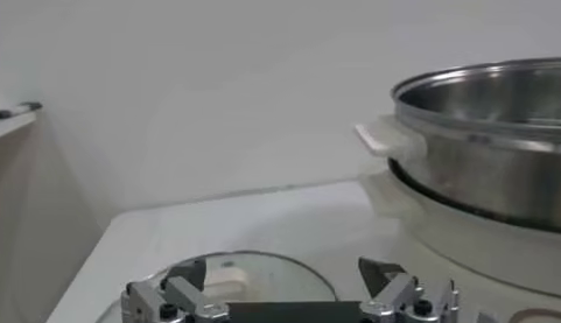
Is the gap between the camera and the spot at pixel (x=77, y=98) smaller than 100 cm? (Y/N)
Y

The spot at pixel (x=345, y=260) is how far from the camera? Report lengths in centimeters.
50.4 cm

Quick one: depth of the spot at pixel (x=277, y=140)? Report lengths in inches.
27.7 in

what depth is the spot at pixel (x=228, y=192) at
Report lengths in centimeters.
72.9 cm

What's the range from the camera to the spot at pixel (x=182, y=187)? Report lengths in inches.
28.2 in

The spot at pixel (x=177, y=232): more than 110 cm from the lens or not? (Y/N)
N

